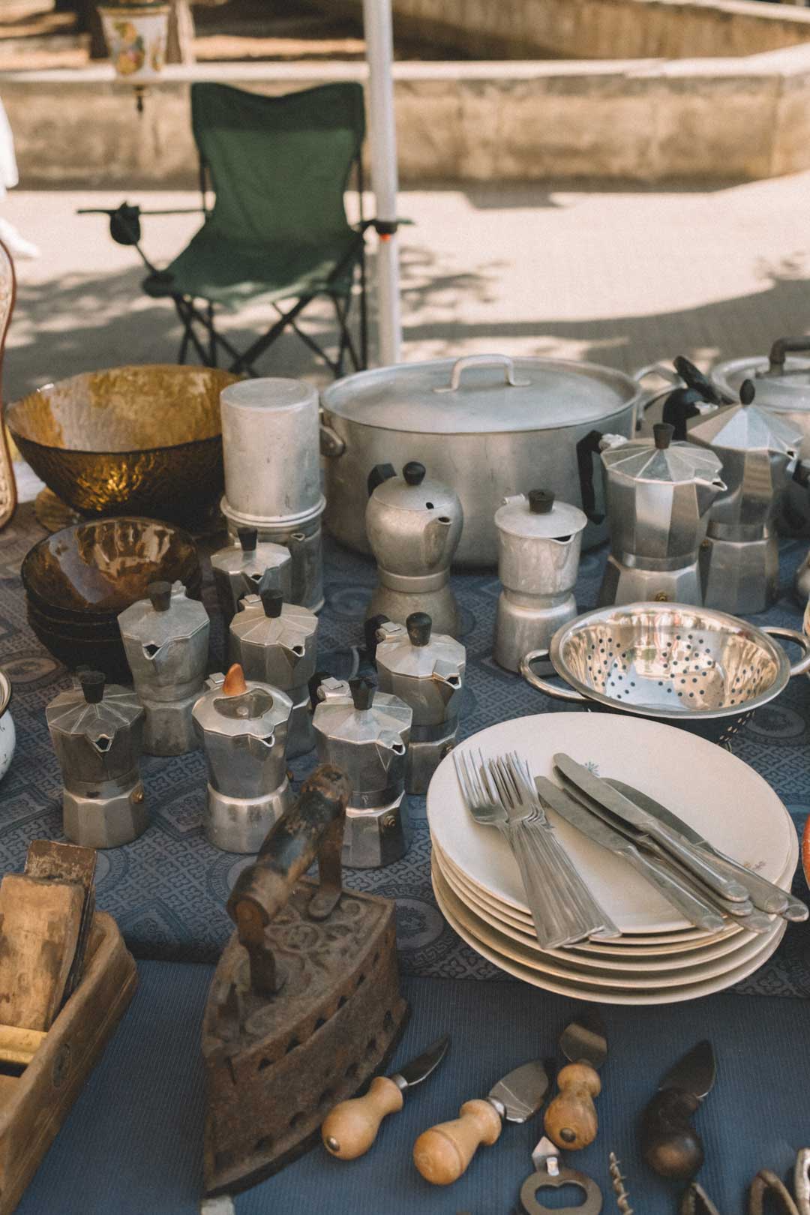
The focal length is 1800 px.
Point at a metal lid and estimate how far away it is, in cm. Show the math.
Location: (480, 395)
Endpoints: (323, 399), (637, 391)
Span in pixels = √((637 − 323)² + (399 − 391)²) = 314 px
Physical span ≈ 31.2 cm
Distance from the camera = focal length × physical span ÷ span in pixels = 1800 × 31.2 ÷ 314 = 178.9 cm
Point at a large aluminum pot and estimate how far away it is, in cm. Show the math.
Location: (474, 438)
Endpoints: (323, 450), (631, 423)
Span in pixels = √((631 − 323)² + (450 − 423)²) = 309 px
Physical span ≈ 30.1 cm
Distance from the camera = focal length × physical span ÷ span in pixels = 1800 × 30.1 ÷ 309 = 175.3 cm
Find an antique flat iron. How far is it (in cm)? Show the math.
Location: (294, 994)
Endpoints: (258, 1180), (337, 772)
Span in pixels = √((337 − 258)² + (1180 − 772)²) = 416 px
Physical span ≈ 28.1 cm
Distance from the camera = focal length × physical span ÷ span in pixels = 1800 × 28.1 ÷ 416 = 121.6 cm
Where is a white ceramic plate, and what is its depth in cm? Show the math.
Location: (628, 760)
Endpoints: (427, 801), (788, 815)
Span in pixels = √((788 − 427)² + (815 − 801)²) = 361 px
Physical span ≈ 27.0 cm
Distance from the camera = focal length × physical span ÷ span in pixels = 1800 × 27.0 ÷ 361 = 134.6 cm
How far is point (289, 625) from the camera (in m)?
1.488
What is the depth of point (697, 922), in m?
1.205
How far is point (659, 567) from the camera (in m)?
1.602
